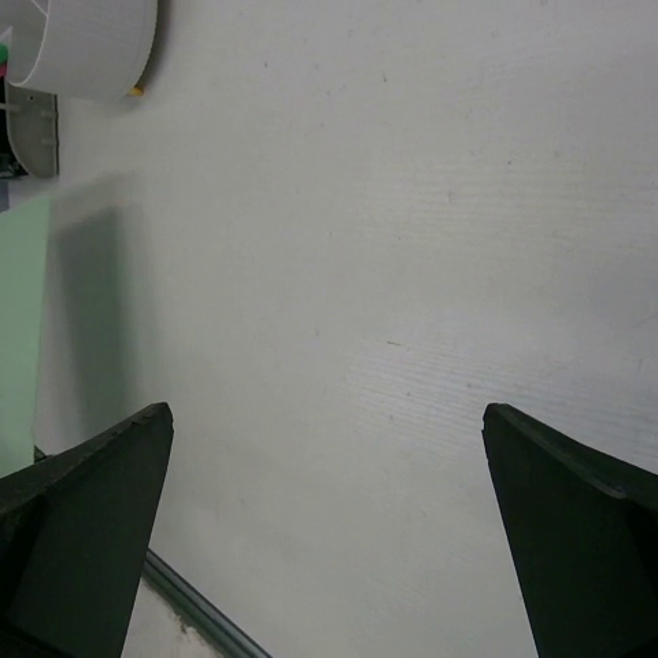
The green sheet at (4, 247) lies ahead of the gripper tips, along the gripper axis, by 29 centimetres.
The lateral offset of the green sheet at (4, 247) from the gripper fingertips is 29 centimetres to the left.
